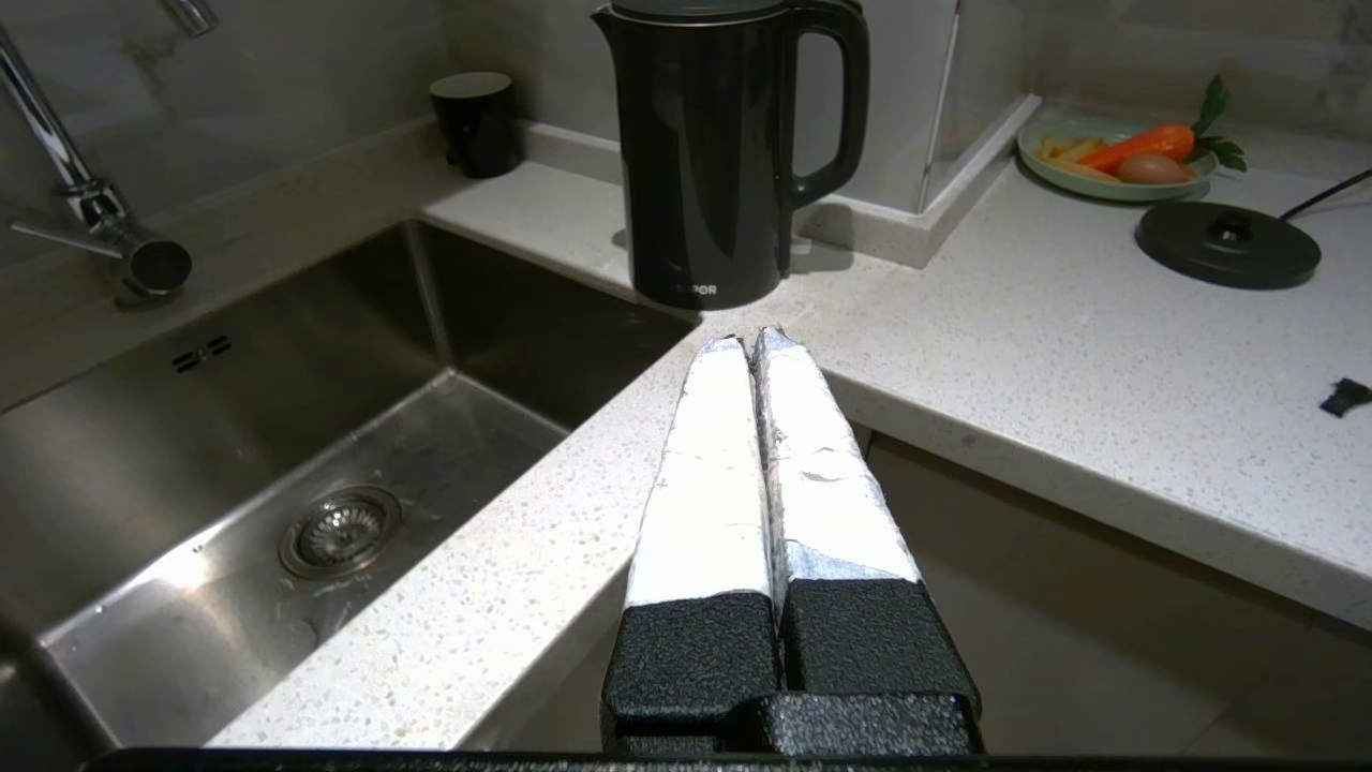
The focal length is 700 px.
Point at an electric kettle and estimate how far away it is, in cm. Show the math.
Pixel: (706, 150)
Opposite edges: (621, 156), (861, 156)
Span in pixels = 861 - 621 = 240 px
Real span ≈ 18.9 cm
Depth = focal length * real span / span in pixels = 700 * 18.9 / 240 = 55.1 cm
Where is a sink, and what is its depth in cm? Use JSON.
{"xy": [321, 450], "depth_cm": 70.9}
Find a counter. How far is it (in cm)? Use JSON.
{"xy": [1029, 323], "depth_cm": 57.1}
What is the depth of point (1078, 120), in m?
0.824
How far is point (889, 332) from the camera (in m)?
0.569
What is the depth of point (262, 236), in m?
0.680
